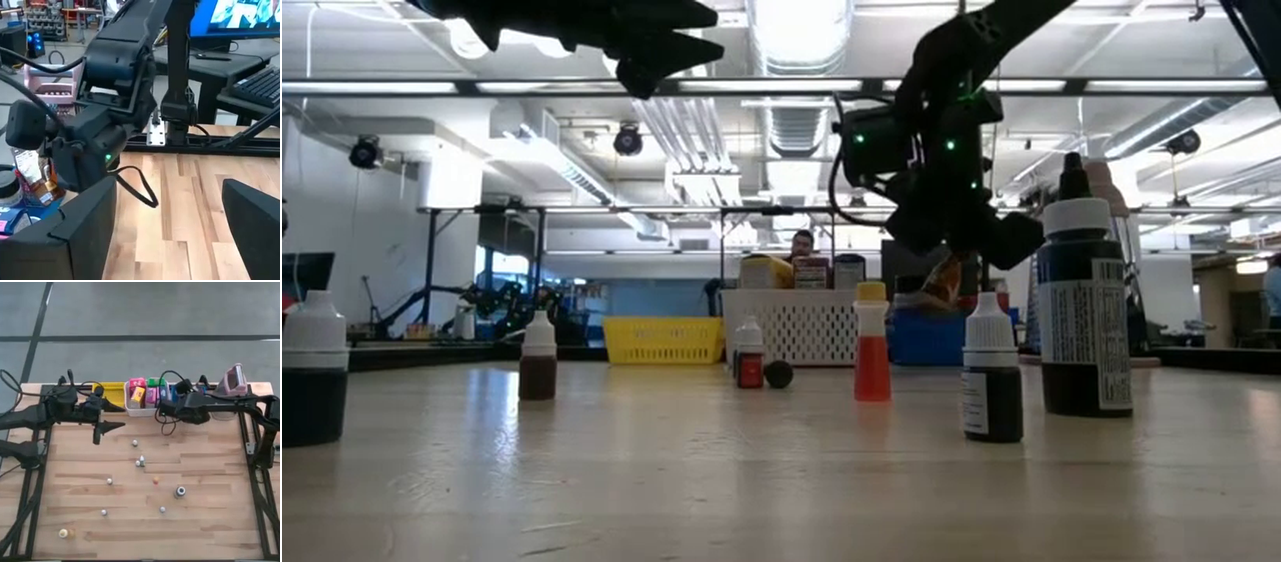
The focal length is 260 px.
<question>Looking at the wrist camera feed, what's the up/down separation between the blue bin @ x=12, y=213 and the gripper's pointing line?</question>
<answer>Looks like 0.132 metres down.</answer>
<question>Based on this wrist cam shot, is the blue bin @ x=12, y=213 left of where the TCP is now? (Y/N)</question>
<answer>Y</answer>
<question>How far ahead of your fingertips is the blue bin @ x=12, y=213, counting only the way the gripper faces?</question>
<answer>0.165 metres more.</answer>
